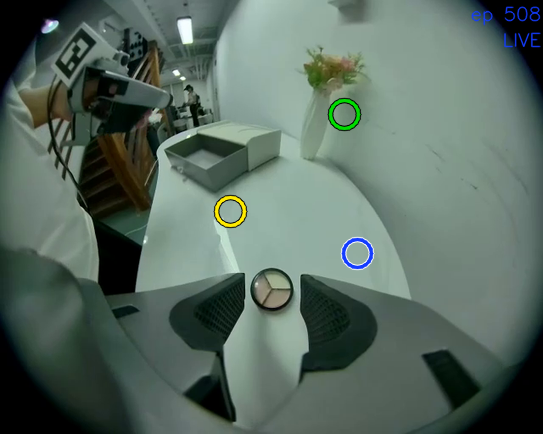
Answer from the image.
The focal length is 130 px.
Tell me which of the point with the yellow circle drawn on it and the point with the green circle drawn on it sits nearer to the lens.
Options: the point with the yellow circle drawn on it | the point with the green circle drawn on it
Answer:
the point with the yellow circle drawn on it
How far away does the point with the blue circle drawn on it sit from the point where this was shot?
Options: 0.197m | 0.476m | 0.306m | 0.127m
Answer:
0.197m
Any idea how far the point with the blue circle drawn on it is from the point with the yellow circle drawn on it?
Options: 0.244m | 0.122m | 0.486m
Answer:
0.244m
